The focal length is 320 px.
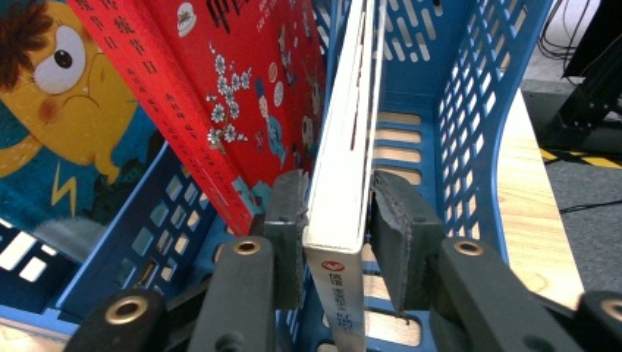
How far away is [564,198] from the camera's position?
946mm

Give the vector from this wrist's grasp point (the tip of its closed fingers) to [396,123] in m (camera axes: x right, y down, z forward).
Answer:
(0.072, -0.055, 0.185)

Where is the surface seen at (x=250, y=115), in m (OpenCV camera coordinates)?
(-0.025, -0.026, 0.135)

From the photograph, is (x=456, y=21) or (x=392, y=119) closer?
(x=456, y=21)

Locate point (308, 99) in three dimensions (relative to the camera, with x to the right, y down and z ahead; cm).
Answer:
(-0.1, -5.3, 22.2)

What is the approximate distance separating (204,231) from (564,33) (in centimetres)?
175.1

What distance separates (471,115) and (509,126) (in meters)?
0.14

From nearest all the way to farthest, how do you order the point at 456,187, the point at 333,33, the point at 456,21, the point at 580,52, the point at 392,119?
the point at 333,33 → the point at 456,187 → the point at 456,21 → the point at 392,119 → the point at 580,52

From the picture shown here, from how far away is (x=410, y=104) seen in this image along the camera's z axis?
30.9 cm

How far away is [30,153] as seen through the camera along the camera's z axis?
145 millimetres

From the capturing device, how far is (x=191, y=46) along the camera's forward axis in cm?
9.6

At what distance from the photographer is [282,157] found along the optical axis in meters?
0.17

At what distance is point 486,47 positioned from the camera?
181 millimetres

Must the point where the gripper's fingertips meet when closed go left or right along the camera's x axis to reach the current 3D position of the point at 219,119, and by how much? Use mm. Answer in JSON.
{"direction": "left", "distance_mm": 41}

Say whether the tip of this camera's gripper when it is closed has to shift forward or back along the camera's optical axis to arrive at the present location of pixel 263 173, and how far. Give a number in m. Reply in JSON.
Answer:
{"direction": "forward", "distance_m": 0.036}

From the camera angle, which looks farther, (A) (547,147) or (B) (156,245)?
(A) (547,147)

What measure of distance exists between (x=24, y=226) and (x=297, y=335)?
0.15m

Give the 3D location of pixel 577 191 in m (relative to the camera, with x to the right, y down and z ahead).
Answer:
(0.811, 0.047, 0.958)

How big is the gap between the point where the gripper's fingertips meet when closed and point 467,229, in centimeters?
9.7

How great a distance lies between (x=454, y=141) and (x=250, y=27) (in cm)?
15.8

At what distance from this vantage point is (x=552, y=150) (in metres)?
1.05

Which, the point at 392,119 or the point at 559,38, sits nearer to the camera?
the point at 392,119

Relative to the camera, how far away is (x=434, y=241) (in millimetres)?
71

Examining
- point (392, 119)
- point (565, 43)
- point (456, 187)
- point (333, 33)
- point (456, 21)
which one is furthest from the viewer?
point (565, 43)

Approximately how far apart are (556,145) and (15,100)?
1.31 m

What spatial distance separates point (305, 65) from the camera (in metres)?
0.22
